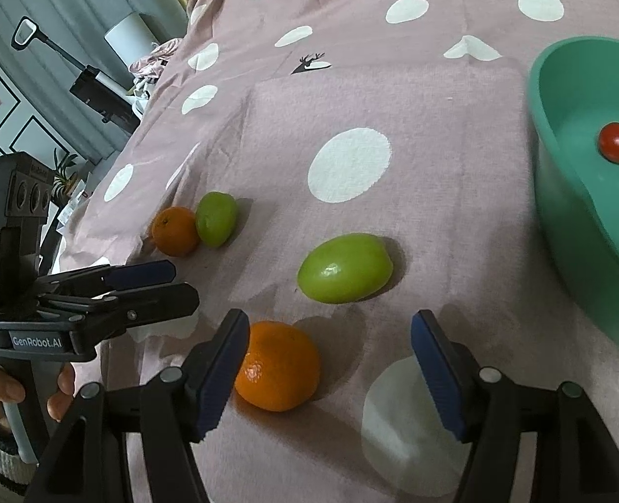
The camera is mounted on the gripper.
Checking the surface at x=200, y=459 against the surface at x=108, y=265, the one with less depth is the surface at x=200, y=459.
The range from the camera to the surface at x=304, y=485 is 11.1cm.
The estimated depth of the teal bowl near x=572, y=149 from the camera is 13.7cm.
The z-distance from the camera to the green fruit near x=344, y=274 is 14.8cm.
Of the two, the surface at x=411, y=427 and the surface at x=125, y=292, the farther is the surface at x=125, y=292.
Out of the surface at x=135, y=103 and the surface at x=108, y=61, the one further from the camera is the surface at x=108, y=61.
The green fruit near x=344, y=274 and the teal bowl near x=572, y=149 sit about 17.8cm from each other.
